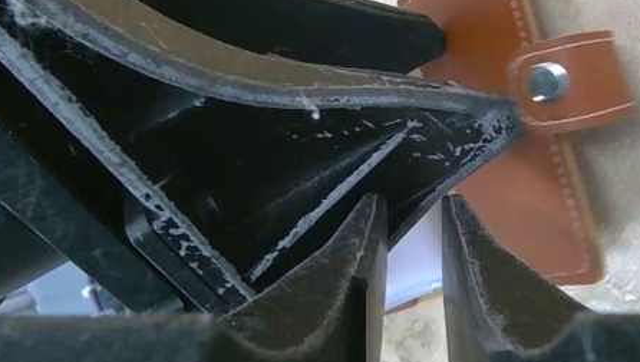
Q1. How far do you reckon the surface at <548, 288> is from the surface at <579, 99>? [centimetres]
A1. 8.1

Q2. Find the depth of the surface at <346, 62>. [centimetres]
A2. 19.1

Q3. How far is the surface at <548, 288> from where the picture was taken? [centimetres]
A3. 8.5

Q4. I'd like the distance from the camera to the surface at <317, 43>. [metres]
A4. 0.185

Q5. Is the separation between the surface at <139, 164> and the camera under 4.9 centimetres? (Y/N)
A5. N

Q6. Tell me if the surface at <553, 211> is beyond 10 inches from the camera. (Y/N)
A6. N

